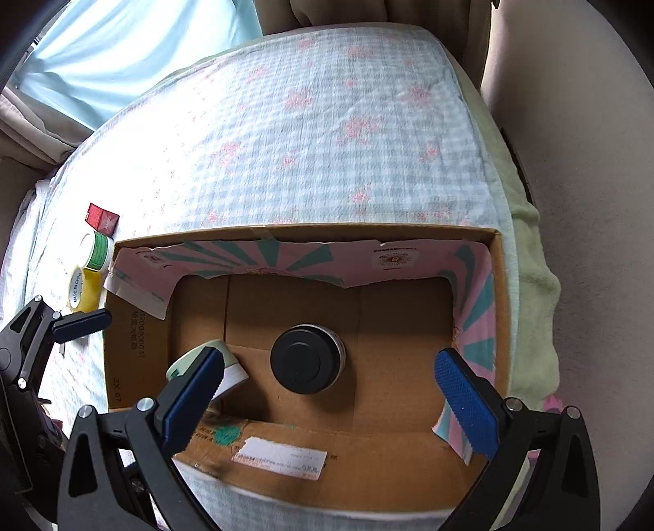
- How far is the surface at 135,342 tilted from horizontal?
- 82°
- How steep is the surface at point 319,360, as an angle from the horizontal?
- 4°
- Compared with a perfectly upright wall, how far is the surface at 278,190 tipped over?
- 90°
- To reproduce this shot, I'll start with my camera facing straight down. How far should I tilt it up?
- 17°
